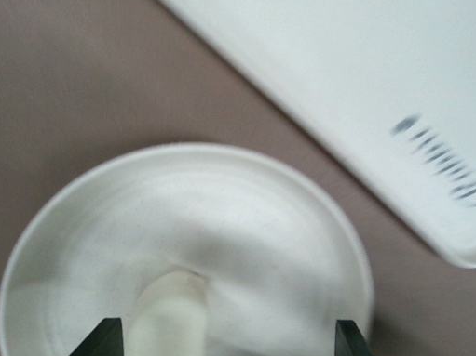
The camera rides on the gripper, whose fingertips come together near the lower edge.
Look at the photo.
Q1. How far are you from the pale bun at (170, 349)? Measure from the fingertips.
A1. 3.1 centimeters

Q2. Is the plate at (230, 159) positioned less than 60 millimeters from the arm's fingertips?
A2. no

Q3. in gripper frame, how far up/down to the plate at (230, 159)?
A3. up by 8.3 centimeters

